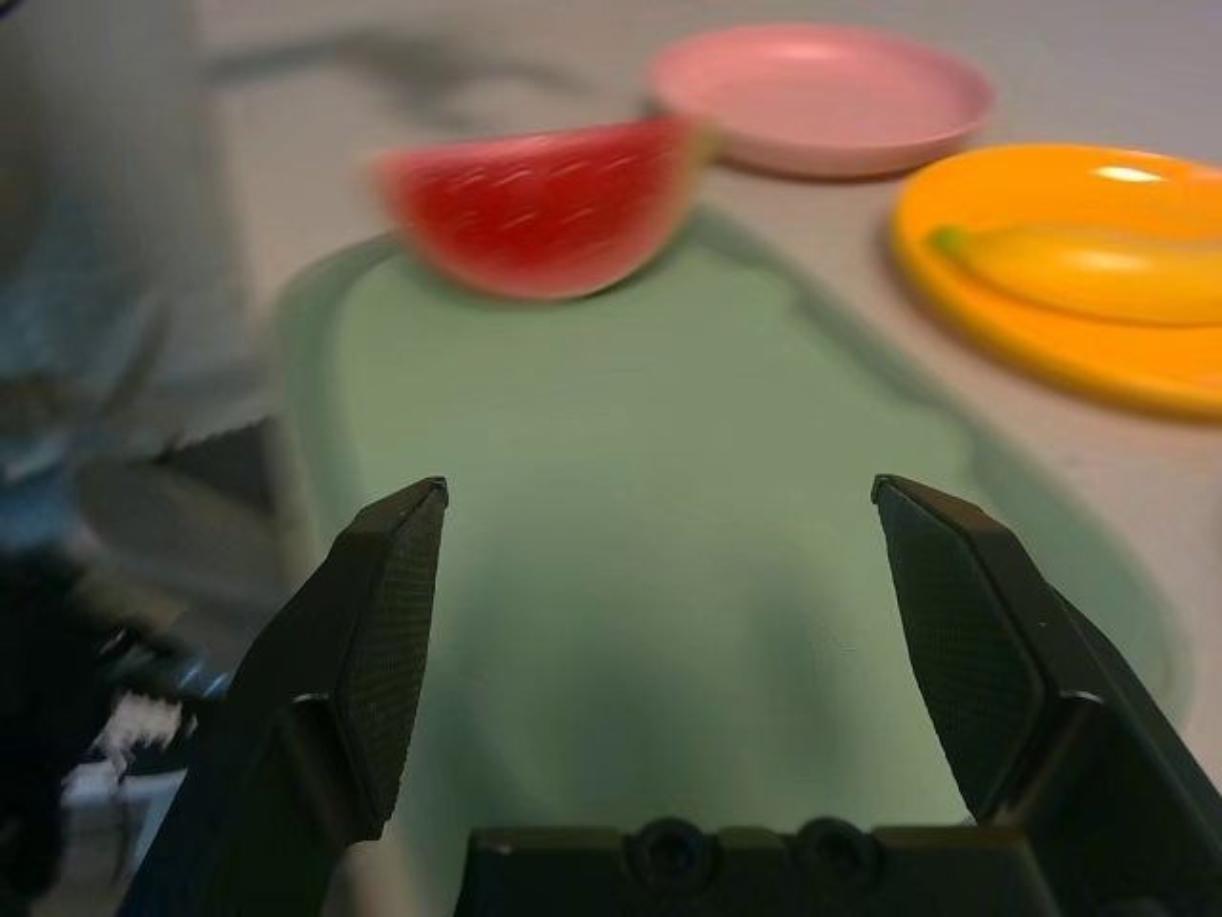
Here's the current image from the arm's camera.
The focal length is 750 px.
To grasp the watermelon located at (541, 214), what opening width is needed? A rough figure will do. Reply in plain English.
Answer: It's about 6 cm across.
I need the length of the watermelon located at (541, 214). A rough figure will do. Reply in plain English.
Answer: Roughly 11 cm at its longest.
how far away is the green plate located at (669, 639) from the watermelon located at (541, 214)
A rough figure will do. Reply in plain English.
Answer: They're about 17 cm apart.
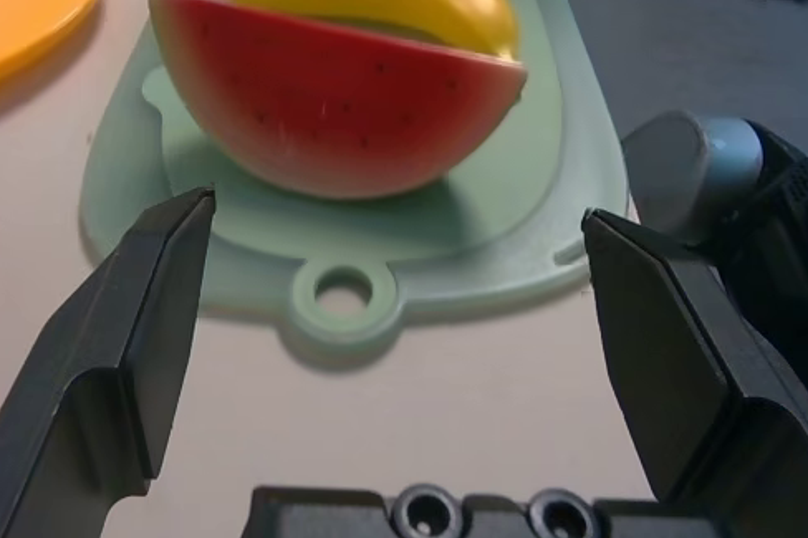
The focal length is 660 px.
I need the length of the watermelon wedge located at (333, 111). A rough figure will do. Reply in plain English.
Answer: Roughly 11 cm at its longest.
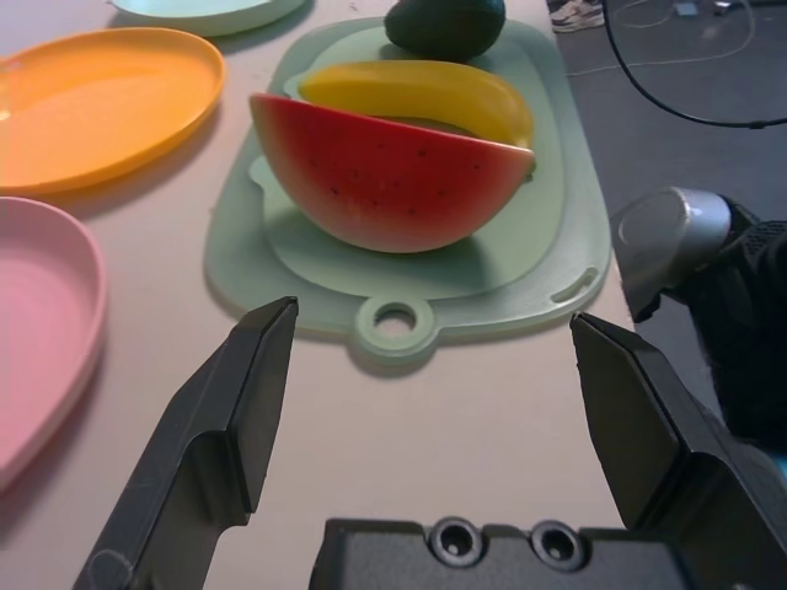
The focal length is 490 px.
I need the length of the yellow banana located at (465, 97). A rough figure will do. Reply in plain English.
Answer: Roughly 14 cm at its longest.
